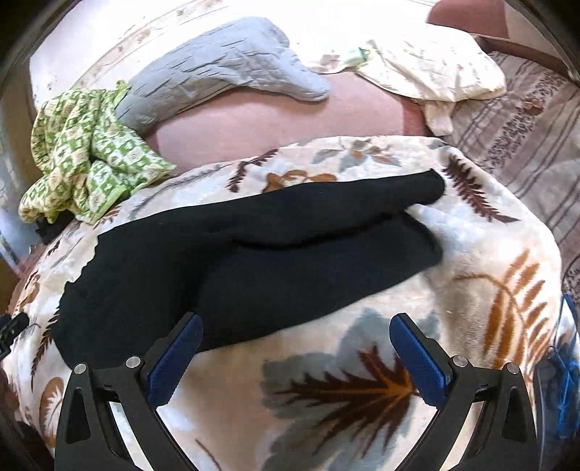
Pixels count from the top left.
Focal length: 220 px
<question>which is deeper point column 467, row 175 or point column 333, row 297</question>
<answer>Point column 467, row 175</answer>
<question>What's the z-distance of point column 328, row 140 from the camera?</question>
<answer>Around 43.4 cm</answer>
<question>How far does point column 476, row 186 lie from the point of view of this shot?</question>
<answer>Around 23.0 cm</answer>
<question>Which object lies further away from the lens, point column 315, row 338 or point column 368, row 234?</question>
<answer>Point column 368, row 234</answer>
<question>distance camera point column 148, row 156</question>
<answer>Around 40.9 cm</answer>
